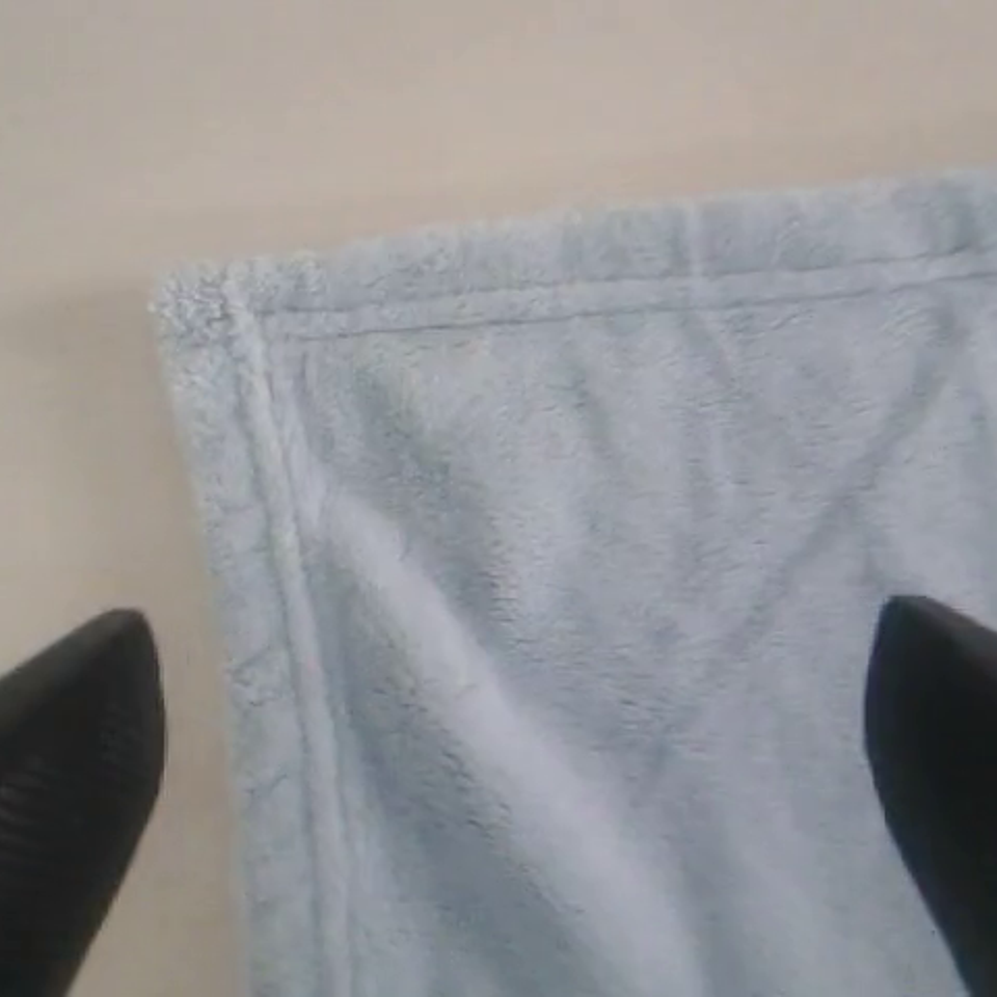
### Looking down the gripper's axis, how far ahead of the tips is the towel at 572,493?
Still 10.9 cm.

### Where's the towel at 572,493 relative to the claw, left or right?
That's right.

